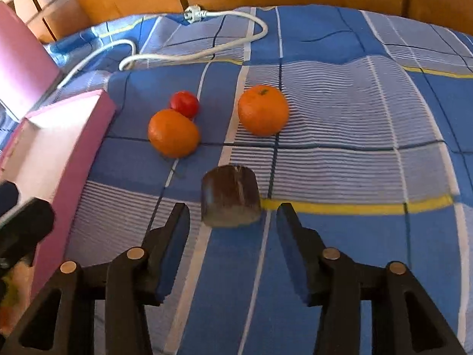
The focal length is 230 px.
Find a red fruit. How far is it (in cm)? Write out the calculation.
Position in the image: (184, 105)
Opposite edges: (171, 95), (198, 110)
Span in the image = √((198 - 171)² + (110 - 95)²) = 31 px
True span ≈ 2.6 cm
Distance = focal length · true span / span in the image = 230 · 2.6 / 31 = 19.3 cm
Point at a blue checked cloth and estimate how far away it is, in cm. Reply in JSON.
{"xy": [371, 146], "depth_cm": 14.6}
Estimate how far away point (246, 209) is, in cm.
11.6
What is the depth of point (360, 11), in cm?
26.3
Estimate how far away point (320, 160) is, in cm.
15.1
